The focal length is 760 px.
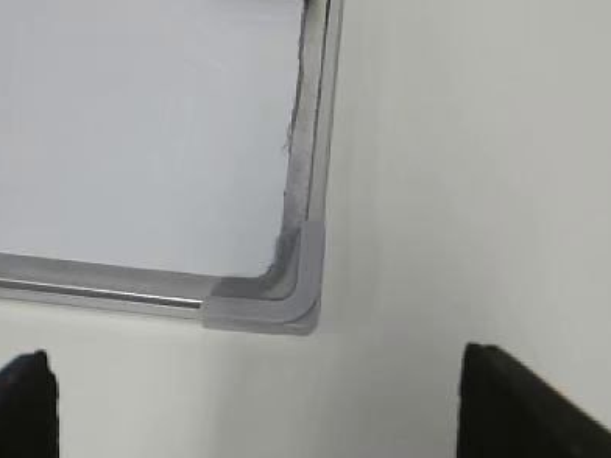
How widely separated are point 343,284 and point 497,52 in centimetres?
14.1

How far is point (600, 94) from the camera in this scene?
0.36 metres

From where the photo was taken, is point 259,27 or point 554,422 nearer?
point 554,422

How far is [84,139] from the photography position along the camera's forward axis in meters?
0.34

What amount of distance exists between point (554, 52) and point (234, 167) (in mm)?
163

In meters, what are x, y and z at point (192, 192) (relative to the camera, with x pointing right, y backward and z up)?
(-0.049, -0.332, 0.016)

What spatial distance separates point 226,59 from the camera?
1.187 feet

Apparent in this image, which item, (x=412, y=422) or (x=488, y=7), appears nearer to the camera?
(x=412, y=422)

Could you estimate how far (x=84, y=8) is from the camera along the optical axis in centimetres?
37.3

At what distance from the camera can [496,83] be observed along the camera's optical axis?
1.199ft

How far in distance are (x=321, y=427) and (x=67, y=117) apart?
0.18 meters

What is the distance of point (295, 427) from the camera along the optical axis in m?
0.30

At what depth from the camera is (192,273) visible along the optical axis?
316 millimetres

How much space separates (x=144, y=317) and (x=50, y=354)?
40mm

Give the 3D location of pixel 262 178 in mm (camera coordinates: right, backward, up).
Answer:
(-19, -337, 22)

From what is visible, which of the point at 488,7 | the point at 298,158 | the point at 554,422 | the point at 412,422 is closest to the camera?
the point at 554,422

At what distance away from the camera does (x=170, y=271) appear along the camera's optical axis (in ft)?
1.03

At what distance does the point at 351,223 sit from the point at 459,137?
0.07 m

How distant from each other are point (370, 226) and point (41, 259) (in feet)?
0.46

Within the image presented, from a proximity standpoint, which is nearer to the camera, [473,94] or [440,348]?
[440,348]

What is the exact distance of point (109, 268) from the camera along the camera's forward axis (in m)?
0.32

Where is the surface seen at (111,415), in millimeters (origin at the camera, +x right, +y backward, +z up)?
(-76, -295, -73)

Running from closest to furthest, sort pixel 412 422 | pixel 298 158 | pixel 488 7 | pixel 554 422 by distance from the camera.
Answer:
1. pixel 554 422
2. pixel 412 422
3. pixel 298 158
4. pixel 488 7
